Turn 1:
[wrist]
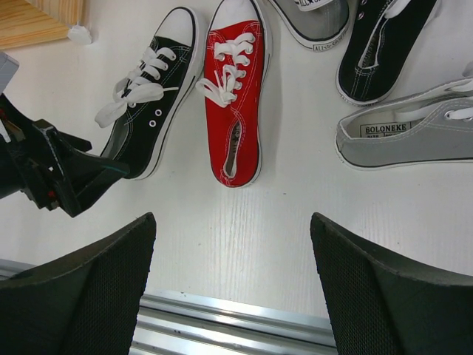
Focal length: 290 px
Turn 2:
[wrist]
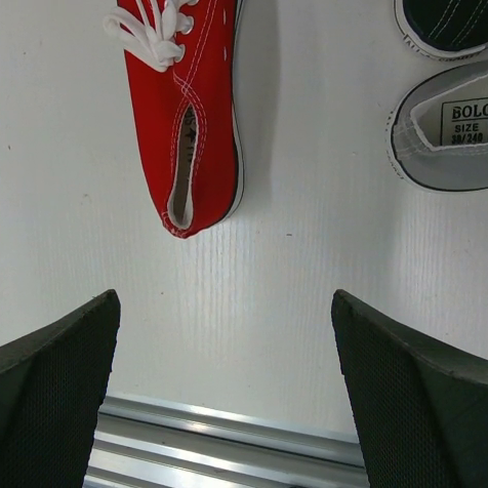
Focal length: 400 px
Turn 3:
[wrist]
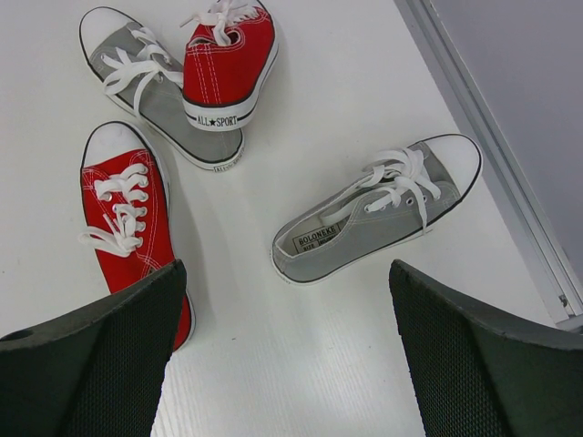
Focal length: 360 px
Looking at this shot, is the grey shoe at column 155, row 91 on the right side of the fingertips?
no
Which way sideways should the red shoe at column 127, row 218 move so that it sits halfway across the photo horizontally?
right
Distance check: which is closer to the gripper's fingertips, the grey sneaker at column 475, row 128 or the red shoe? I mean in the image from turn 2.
red shoe
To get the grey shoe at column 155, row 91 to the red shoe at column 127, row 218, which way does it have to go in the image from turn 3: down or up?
down
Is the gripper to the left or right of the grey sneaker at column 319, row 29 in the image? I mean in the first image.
left
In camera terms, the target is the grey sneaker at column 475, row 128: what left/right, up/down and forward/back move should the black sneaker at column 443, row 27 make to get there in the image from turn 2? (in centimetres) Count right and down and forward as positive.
[+3.4, +3.8, +3.1]
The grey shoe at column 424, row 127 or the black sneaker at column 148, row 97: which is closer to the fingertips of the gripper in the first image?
grey shoe
